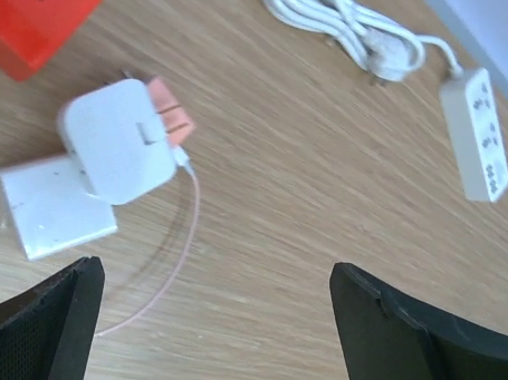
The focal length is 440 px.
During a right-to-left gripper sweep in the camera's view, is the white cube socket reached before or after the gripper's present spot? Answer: after
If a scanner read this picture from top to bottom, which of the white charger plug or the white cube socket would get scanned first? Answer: the white charger plug
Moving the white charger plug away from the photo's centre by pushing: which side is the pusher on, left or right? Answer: right
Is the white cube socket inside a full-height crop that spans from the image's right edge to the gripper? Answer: no
